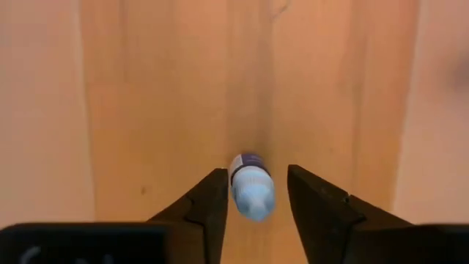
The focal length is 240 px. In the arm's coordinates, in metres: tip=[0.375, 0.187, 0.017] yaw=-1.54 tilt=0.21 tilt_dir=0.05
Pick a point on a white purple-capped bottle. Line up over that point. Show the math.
White purple-capped bottle: at (253, 191)
Going straight down, the gripper lands at: (259, 173)
Error right in the picture: about -0.004 m
Error up in the picture: about -0.002 m
Picture right, in the arm's axes = (cos(yaw), sin(yaw)) = (cos(-1.54), sin(-1.54)) = (0.031, -1.000)
Picture up, in the arm's axes = (-sin(yaw), cos(yaw)) = (1.000, 0.031)
Move = error right * picture right + error up * picture up = -0.004 * (0.031, -1.000) + (-0.002) * (1.000, 0.031) = (-0.002, 0.004) m
Goal = tip + move = (0.375, 0.187) + (-0.002, 0.004) = (0.373, 0.191) m
Length of the move = sqrt((-0.002)^2 + 0.004^2) = 0.004 m
Already lined up (within 0.02 m)? 0.004 < 0.02, so yes
